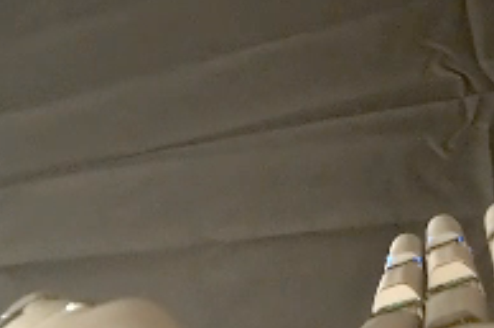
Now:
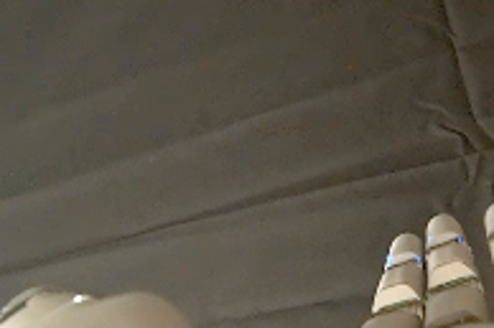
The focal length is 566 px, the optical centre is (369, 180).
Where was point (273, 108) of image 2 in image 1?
[278, 37]
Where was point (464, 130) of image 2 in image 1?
[466, 72]
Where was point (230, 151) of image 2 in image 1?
[233, 78]
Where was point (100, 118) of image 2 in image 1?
[108, 37]
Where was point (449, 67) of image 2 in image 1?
[456, 6]
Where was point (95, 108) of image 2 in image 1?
[103, 27]
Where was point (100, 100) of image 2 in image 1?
[108, 20]
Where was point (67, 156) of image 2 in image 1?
[74, 73]
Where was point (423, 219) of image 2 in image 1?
[419, 157]
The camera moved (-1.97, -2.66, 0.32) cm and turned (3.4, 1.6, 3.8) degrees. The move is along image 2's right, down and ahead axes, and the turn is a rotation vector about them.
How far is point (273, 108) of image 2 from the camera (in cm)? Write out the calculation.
Match in image 1: (278, 37)
Lens distortion: small, but non-square pixels can throw off triangulation
Depth by eye ≈ 61.6 cm
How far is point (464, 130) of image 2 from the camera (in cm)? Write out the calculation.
Match in image 1: (466, 72)
Lens distortion: small, but non-square pixels can throw off triangulation
Depth by eye ≈ 57.0 cm
